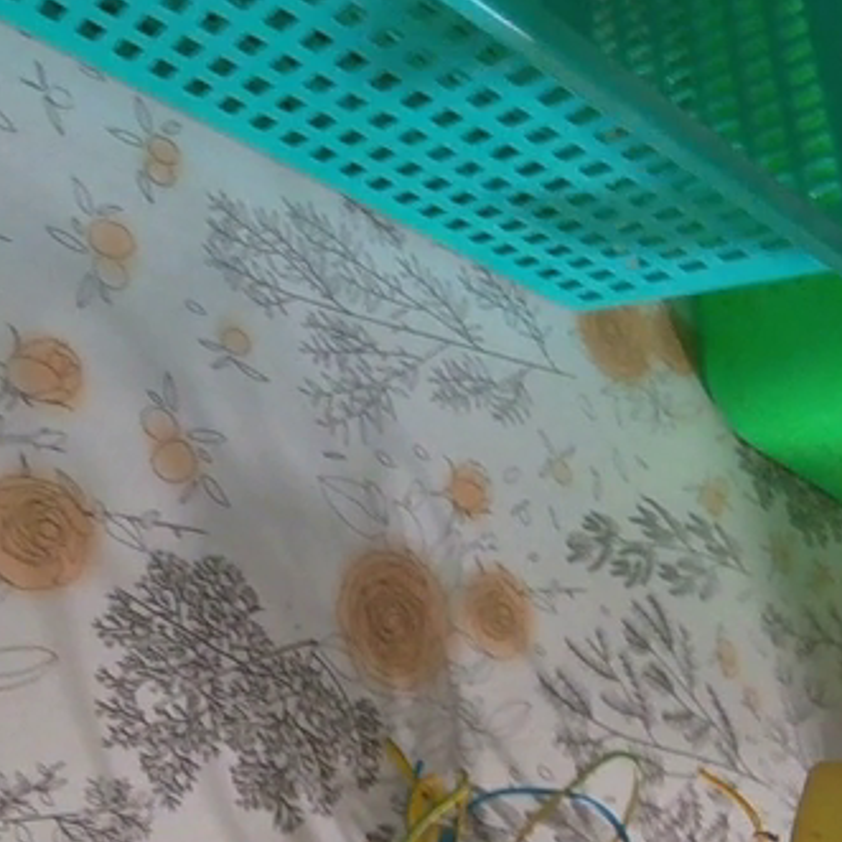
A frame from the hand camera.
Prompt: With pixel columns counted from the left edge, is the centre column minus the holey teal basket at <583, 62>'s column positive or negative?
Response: negative

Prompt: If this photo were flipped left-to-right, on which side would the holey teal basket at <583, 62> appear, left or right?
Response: left

